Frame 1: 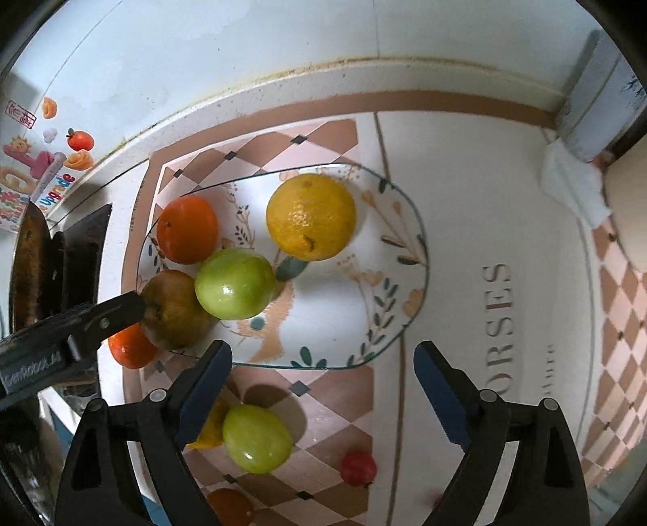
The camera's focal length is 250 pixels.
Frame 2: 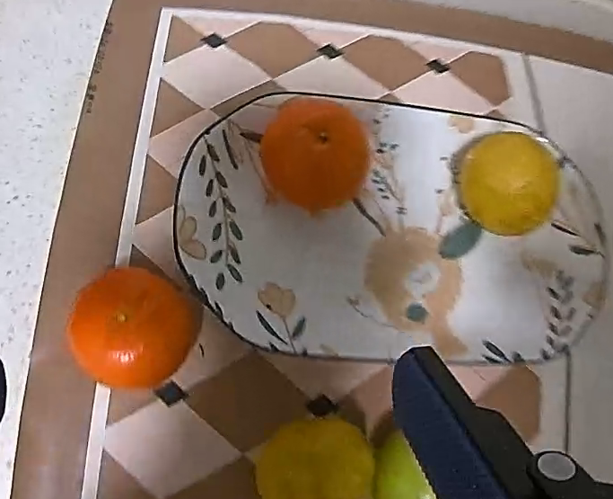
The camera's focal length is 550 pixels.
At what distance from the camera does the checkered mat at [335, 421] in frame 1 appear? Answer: 18.0 centimeters
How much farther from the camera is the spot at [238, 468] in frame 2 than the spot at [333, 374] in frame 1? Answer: 9.4 centimeters
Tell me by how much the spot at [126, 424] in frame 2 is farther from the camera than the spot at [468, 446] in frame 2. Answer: 19.3 centimeters
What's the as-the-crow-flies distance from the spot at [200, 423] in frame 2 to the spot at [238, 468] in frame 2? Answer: 3.2 centimeters
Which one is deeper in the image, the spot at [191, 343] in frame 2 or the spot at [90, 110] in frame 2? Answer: the spot at [90, 110] in frame 2
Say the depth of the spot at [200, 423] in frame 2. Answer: 28.5 centimeters
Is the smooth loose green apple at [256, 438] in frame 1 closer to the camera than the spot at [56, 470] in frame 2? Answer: yes
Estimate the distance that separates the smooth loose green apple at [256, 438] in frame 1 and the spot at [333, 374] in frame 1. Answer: 7.9 centimeters
